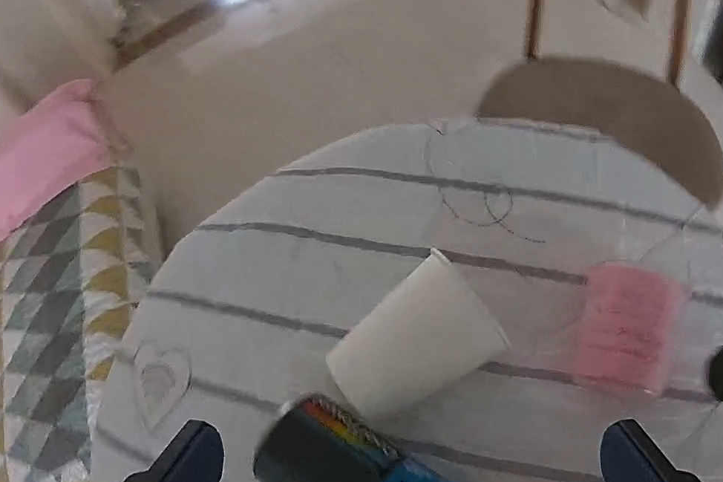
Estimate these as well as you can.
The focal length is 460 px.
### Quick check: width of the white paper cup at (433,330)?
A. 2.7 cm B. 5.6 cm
B.

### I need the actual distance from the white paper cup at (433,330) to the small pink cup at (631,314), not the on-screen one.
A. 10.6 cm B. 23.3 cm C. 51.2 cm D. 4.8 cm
A.

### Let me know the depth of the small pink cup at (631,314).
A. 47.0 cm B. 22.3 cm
B.

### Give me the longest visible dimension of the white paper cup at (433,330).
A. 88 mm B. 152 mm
A.

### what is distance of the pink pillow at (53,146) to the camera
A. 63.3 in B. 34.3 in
B.

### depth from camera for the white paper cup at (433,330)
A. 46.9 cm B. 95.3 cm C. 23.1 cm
C.

